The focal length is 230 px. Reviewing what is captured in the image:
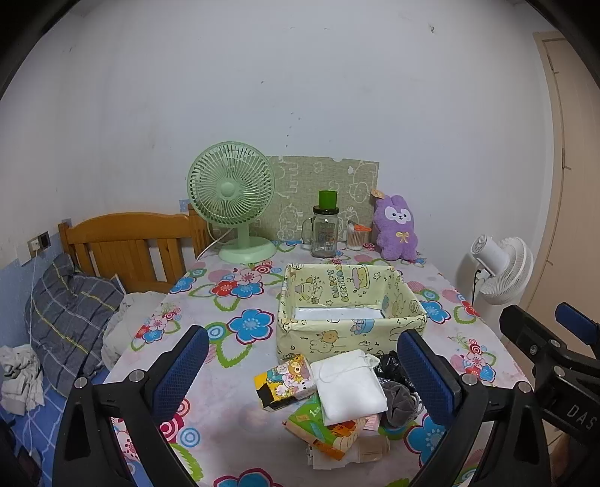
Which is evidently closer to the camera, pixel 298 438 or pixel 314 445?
pixel 314 445

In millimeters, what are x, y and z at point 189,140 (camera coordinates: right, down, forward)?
(-379, -411, 632)

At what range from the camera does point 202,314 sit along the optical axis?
414 millimetres

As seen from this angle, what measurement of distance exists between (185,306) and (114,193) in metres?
0.698

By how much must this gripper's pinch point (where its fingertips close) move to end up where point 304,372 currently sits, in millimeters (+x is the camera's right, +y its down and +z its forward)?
(2, 96, 122)

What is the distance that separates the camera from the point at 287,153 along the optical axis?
2.212 ft

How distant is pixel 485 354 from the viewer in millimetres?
299

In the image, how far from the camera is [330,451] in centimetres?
17.2

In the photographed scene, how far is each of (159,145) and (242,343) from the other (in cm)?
73.6

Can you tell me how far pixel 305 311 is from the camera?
420 mm

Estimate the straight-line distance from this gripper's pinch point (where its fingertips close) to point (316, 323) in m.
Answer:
0.136

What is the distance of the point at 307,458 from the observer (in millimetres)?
185

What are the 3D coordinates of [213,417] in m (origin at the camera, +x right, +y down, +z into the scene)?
(-0.111, 0.196, 0.226)

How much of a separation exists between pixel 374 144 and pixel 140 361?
32.66 inches

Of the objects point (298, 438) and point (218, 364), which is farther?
point (218, 364)

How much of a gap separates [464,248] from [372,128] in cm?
62.4

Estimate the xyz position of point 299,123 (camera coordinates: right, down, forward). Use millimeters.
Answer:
(-11, -433, 631)

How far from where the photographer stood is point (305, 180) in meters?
0.713

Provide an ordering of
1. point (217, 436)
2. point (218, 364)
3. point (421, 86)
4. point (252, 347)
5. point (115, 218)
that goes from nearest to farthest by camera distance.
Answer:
point (217, 436)
point (218, 364)
point (252, 347)
point (421, 86)
point (115, 218)

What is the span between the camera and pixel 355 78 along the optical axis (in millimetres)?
556

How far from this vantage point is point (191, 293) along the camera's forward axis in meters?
0.476

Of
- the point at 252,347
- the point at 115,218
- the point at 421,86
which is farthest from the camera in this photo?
the point at 115,218

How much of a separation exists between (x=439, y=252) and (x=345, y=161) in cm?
52.2

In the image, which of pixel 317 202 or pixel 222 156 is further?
pixel 317 202

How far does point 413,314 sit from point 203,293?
0.423 metres

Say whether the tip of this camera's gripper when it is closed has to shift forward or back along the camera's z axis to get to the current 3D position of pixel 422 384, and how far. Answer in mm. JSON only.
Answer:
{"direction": "back", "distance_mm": 52}

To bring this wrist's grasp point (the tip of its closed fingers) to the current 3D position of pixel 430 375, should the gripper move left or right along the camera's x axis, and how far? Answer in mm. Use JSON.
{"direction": "right", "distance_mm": 51}
